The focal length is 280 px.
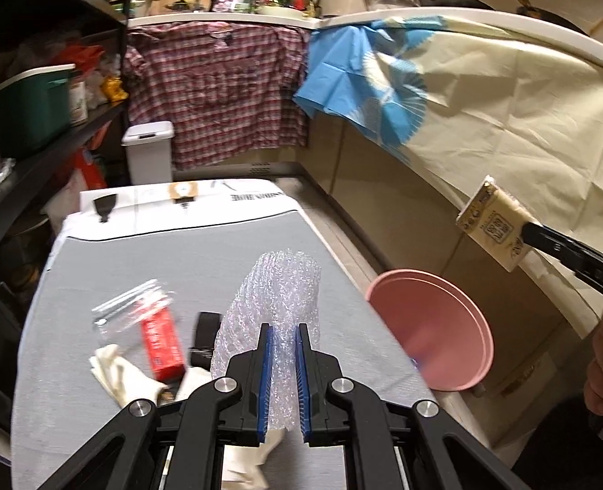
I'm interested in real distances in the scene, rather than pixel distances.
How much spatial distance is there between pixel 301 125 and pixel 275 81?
0.248 meters

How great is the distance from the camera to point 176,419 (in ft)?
0.208

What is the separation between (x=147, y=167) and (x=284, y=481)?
1.040 meters

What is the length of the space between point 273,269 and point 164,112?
1153 mm

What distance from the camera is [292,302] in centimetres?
12.7

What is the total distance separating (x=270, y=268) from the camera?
0.143 m

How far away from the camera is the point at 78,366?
0.669ft

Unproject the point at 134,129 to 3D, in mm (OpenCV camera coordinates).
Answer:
(-639, -463, 866)

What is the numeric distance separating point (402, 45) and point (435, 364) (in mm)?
778

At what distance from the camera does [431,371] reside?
50.3 cm

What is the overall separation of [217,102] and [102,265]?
961 millimetres

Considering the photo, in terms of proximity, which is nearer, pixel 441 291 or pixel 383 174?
pixel 441 291

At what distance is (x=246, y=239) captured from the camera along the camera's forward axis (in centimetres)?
43.4

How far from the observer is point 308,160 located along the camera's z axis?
1.260 meters

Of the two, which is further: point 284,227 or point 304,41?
point 304,41

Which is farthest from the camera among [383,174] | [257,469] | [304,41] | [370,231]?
[304,41]

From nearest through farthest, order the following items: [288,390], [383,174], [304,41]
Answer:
1. [288,390]
2. [383,174]
3. [304,41]

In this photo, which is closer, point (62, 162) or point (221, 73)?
point (62, 162)

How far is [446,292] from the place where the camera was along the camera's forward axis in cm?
48.4

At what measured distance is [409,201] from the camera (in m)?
0.705

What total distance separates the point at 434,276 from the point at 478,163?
0.239 meters

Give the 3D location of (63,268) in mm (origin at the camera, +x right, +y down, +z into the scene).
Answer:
(-349, 29, 295)

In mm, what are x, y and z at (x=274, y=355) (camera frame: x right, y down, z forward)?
(-11, 47, 111)
